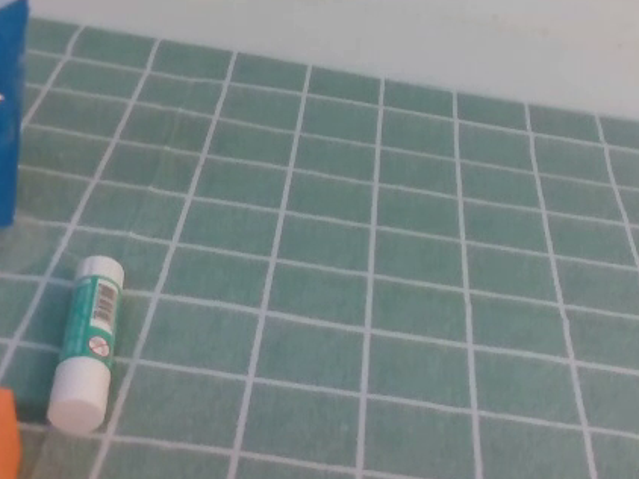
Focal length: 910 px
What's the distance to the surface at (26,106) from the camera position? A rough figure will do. It's roughly 0.45 metres from the lens.
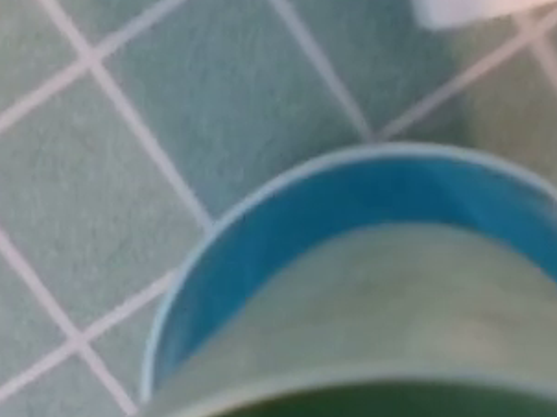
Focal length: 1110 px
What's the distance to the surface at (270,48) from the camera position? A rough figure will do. It's roughly 0.22 metres from the lens.
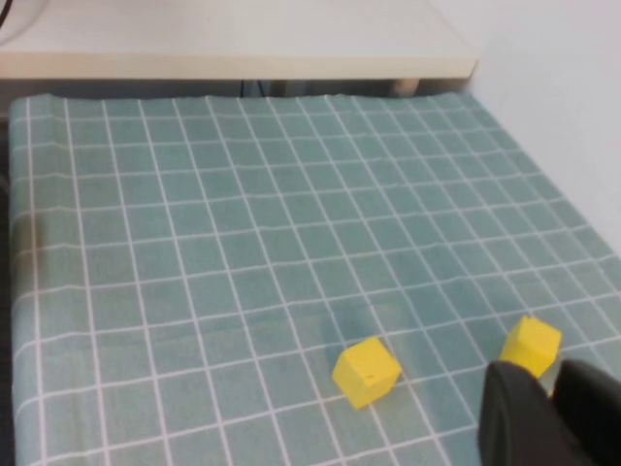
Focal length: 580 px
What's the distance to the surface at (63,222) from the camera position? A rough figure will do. It's roughly 0.51 metres from the lens.
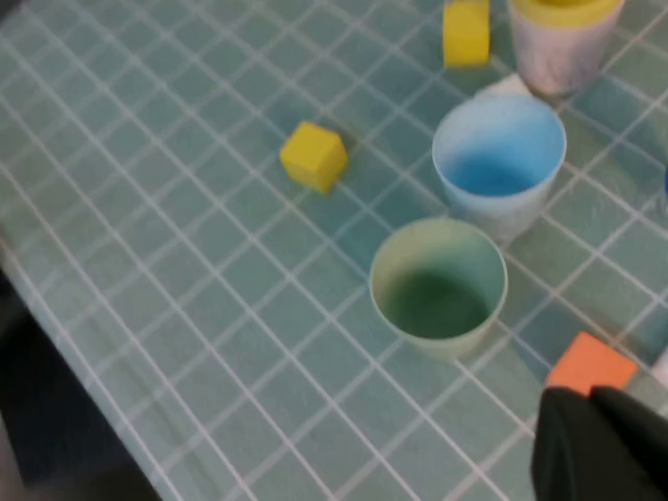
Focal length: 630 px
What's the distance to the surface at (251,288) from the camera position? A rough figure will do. It's roughly 0.45 metres from the lens.
